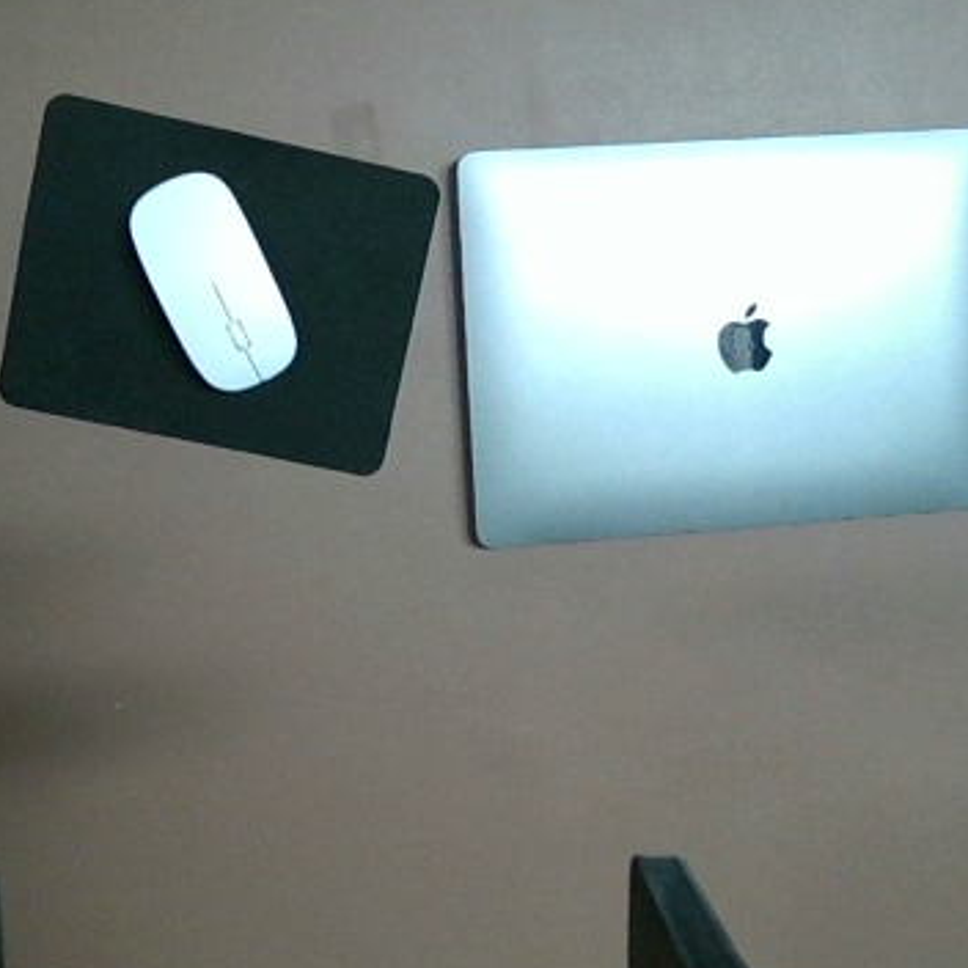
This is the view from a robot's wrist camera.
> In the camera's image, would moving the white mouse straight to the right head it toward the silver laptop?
yes
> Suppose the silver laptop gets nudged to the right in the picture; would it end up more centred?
no
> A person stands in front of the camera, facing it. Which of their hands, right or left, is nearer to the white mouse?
right
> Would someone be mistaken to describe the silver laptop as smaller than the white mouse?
yes
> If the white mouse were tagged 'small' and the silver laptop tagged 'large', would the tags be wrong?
no
